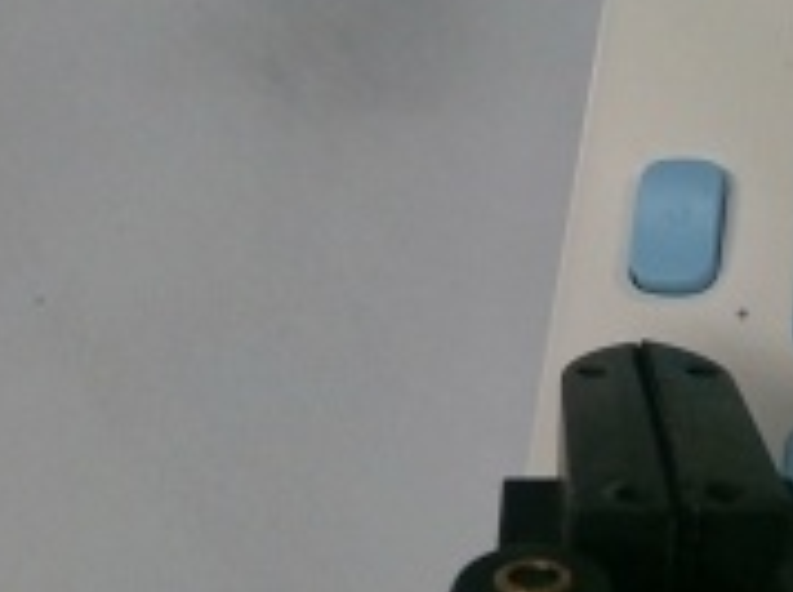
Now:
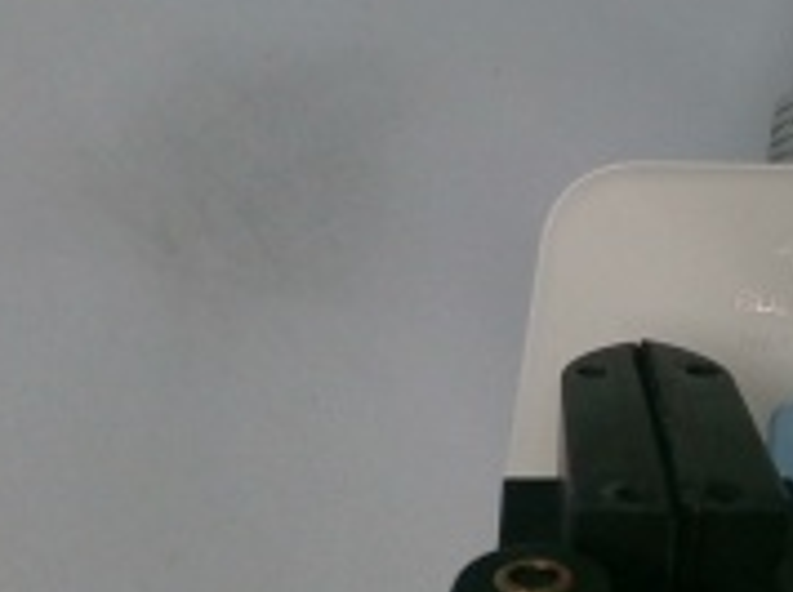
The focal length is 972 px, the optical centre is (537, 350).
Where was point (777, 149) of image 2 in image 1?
out of view
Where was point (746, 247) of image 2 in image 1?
out of view
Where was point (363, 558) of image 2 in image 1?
[451, 321]
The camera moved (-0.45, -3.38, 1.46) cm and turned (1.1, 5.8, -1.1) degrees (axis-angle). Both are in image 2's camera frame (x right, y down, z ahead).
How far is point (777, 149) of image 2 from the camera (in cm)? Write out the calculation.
Same point in image 1: out of view, so can't triangulate
Depth by eye ≈ 13.9 cm
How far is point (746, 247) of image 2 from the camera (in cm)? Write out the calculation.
Same point in image 1: out of view, so can't triangulate
Depth by eye ≈ 12.3 cm
